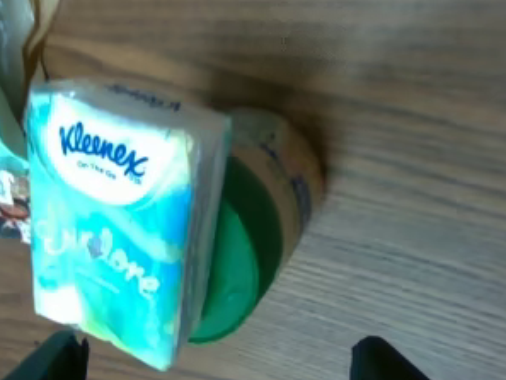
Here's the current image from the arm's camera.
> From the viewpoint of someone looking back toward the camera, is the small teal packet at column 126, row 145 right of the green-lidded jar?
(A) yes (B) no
A
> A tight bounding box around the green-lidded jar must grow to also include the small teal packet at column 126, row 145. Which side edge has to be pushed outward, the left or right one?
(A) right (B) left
B
